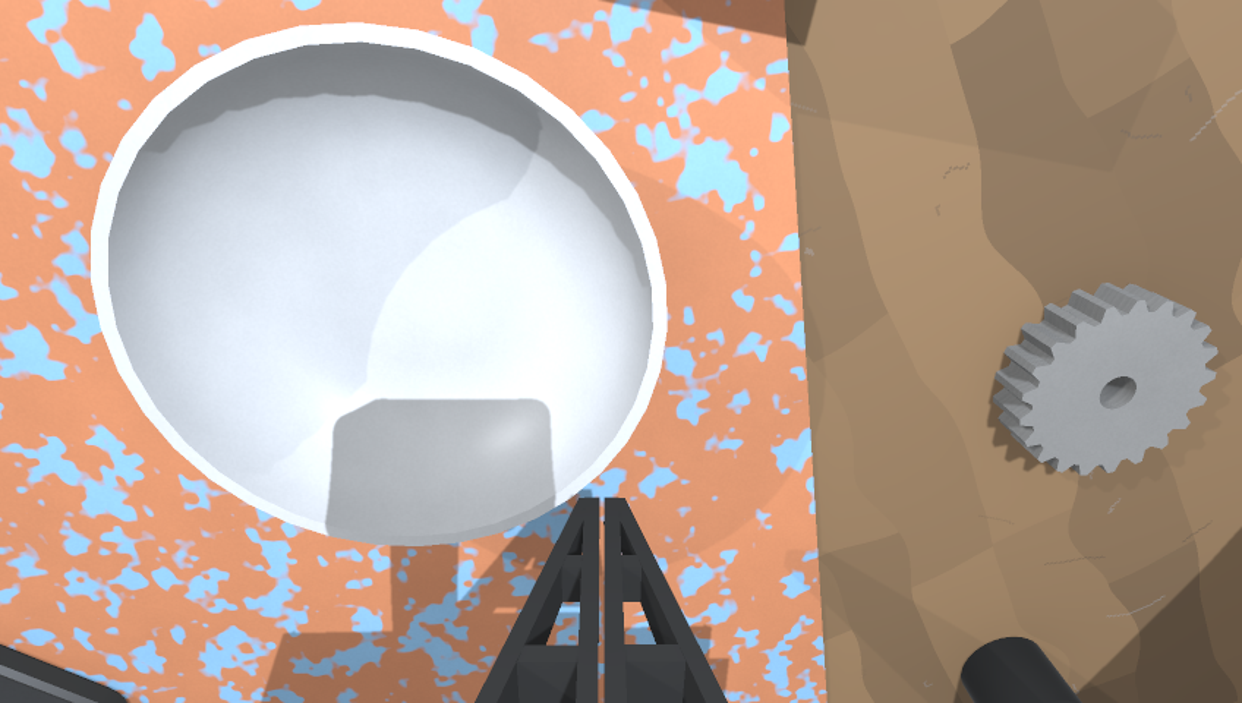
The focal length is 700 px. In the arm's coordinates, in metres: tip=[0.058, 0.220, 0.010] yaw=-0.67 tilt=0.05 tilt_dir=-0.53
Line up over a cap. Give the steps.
Cap: at (1014, 674)
Where the gripper would land: (593, 412)
Offset right in the image ≈ 0.138 m
Offset up in the image ≈ -0.095 m
Image right, in the arm's axes = (cos(yaw), sin(yaw)) = (cos(-0.67), sin(-0.67)) = (0.784, -0.621)
Image up, in the arm's axes = (-sin(yaw), cos(yaw)) = (0.621, 0.784)
Move = offset right × image right + offset up × image up = 0.138 × (0.784, -0.621) + (-0.095) × (0.621, 0.784) = (0.049, -0.160) m
New position = tip + move = (0.058, 0.220) + (0.049, -0.160) = (0.107, 0.060) m
Length of the move = √(0.049² + (-0.160)²) = 0.167 m
Lined up already (within 0.02 m)? 0.167 ≥ 0.02, so no
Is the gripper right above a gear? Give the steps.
Gear: at (1088, 358)
Where the gripper would land: (593, 412)
Offset right in the image ≈ 0.128 m
Offset up in the image ≈ 0.019 m
Image right, in the arm's axes = (cos(yaw), sin(yaw)) = (cos(-0.67), sin(-0.67)) = (0.784, -0.621)
Image up, in the arm's axes = (-sin(yaw), cos(yaw)) = (0.621, 0.784)
Move = offset right × image right + offset up × image up = 0.128 × (0.784, -0.621) + 0.019 × (0.621, 0.784) = (0.112, -0.065) m
New position = tip + move = (0.058, 0.220) + (0.112, -0.065) = (0.170, 0.155) m
Length of the move = √(0.112² + (-0.065)²) = 0.129 m
Lined up (within 0.02 m)? 0.129 ≥ 0.02, so no
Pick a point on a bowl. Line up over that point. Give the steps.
Bowl: at (378, 284)
Where the gripper would land: (593, 412)
Offset right in the image ≈ -0.050 m
Offset up in the image ≈ 0.038 m
Image right, in the arm's axes = (cos(yaw), sin(yaw)) = (cos(-0.67), sin(-0.67)) = (0.784, -0.621)
Image up, in the arm's axes = (-sin(yaw), cos(yaw)) = (0.621, 0.784)
Move = offset right × image right + offset up × image up = -0.050 × (0.784, -0.621) + 0.038 × (0.621, 0.784) = (-0.016, 0.061) m
New position = tip + move = (0.058, 0.220) + (-0.016, 0.061) = (0.042, 0.281) m
Length of the move = √((-0.016)² + 0.061²) = 0.063 m
Lined up already (within 0.02 m)? 0.063 ≥ 0.02, so no
